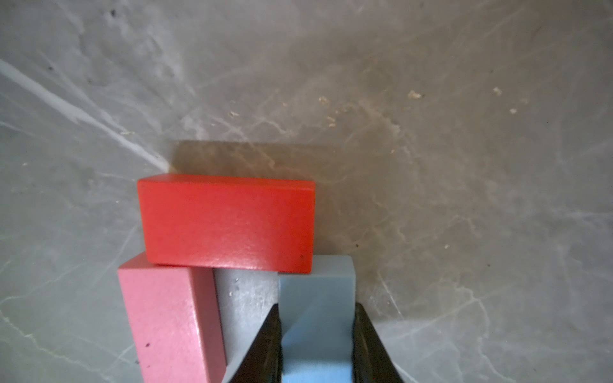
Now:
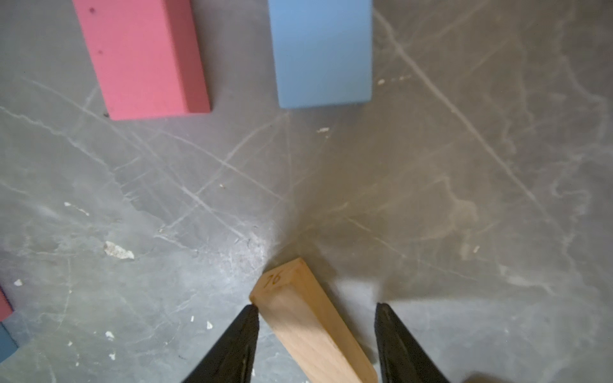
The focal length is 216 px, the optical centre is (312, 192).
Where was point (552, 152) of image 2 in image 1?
out of view
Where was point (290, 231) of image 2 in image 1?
out of view
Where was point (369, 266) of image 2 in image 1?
out of view
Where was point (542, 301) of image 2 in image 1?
out of view
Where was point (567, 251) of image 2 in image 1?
out of view
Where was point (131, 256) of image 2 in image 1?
out of view
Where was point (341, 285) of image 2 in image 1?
out of view
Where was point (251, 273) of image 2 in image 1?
out of view
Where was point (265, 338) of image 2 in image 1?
out of view
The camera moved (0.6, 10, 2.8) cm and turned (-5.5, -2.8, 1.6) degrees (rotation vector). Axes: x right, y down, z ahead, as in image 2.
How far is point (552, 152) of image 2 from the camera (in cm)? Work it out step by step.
Same point in image 1: out of view, so can't triangulate
Depth by eye ≈ 7.9 cm
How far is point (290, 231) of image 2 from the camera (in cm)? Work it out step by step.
Same point in image 1: out of view, so can't triangulate
Depth by eye ≈ 9.8 cm
